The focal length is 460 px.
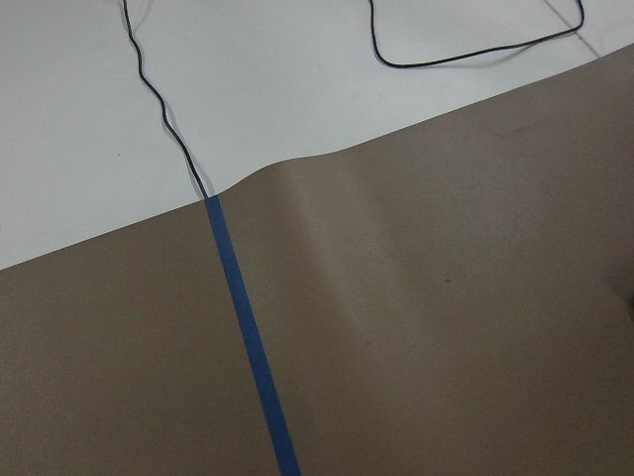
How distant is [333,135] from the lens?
1.537 feet

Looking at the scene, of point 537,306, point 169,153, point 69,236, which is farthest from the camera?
point 169,153

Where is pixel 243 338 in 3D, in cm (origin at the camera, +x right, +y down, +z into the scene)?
(-4.4, 5.8, 27.2)

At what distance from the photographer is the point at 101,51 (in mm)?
564

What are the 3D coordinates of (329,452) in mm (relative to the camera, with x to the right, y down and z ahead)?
(6, 110, 239)

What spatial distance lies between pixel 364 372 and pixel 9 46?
24.62 inches

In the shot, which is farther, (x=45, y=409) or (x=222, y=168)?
(x=222, y=168)

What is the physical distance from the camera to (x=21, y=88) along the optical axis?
1.797ft

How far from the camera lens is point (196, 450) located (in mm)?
246

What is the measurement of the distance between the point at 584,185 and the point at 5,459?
381 mm

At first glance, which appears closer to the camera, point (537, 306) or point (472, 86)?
point (537, 306)

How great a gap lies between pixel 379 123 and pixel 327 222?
20.8cm

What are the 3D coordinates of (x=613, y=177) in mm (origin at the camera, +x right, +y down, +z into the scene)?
(190, -41, 295)

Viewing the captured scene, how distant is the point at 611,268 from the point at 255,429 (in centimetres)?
22.3

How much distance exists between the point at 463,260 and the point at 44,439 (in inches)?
10.33

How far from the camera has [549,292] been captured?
26.6 centimetres

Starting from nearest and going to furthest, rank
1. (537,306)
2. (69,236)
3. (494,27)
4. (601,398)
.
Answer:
(601,398) < (537,306) < (69,236) < (494,27)

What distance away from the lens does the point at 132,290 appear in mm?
294

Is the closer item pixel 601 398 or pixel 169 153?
pixel 601 398

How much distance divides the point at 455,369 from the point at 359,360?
0.172ft

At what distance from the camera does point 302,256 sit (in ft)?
0.958

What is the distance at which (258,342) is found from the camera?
270 millimetres

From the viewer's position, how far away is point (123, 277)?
29.9cm
